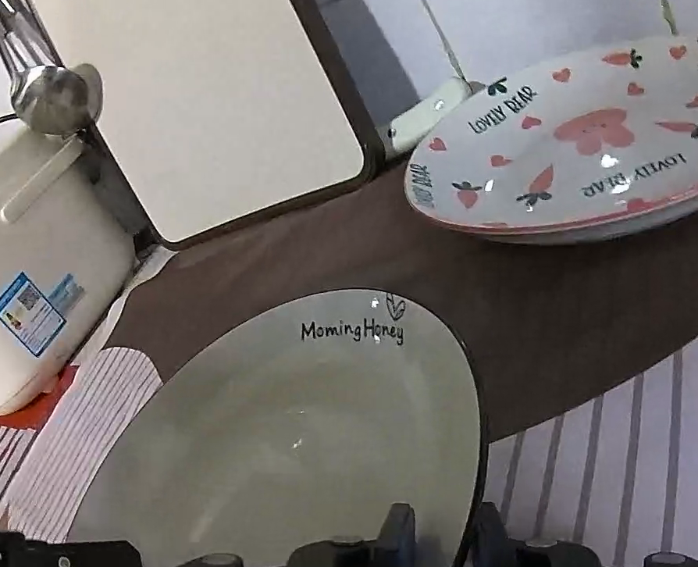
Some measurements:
The camera is separated from pixel x=48, y=364 by 484 mm.
The vector from the ladle seen at x=54, y=90 to pixel x=354, y=554 has a length of 515 mm.
The actual distance between pixel x=211, y=479 and the white cutting board seen at x=193, y=43 is close to 321 mm.
From pixel x=429, y=183 to pixel x=108, y=195 it is 392 mm.
